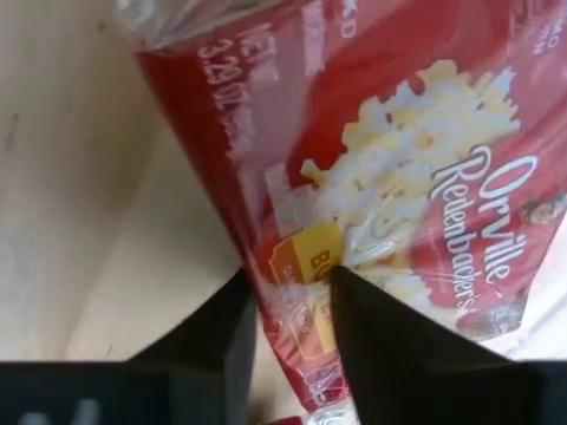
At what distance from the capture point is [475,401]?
0.155 ft

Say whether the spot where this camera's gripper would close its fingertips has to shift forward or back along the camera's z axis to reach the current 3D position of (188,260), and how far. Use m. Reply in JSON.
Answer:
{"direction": "back", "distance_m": 0.024}

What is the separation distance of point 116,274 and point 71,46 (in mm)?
44

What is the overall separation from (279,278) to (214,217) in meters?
0.025

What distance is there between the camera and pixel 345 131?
0.272ft

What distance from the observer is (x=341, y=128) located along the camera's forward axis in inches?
3.24

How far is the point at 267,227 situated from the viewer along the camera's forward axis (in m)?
0.086

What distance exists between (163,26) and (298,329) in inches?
3.33

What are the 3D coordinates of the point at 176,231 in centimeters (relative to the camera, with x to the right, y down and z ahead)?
(-2.3, 0.4, 8.0)

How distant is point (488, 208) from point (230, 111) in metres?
0.085

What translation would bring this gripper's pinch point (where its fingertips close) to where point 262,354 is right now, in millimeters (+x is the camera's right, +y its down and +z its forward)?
(-11, 26, 12)

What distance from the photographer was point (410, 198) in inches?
4.00

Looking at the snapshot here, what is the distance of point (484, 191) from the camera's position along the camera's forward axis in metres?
0.111

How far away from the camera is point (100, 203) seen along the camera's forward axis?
67 mm

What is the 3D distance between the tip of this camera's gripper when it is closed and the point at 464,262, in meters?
0.055

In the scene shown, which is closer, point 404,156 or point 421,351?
point 421,351

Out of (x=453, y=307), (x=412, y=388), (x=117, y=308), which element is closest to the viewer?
(x=412, y=388)

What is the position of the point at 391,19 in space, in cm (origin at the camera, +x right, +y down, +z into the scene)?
(2.0, -3.7, 7.4)

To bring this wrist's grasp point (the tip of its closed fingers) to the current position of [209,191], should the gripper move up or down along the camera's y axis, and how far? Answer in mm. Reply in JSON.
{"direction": "up", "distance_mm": 23}

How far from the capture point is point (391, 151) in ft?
0.299

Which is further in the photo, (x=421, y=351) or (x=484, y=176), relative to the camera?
(x=484, y=176)

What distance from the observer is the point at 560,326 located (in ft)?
0.872

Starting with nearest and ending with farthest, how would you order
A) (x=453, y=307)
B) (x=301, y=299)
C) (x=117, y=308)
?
(x=117, y=308), (x=301, y=299), (x=453, y=307)

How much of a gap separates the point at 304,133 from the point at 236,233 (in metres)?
0.026

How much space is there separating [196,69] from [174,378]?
1.96 inches

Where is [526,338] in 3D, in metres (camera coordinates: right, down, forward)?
(0.152, 0.079, 0.247)
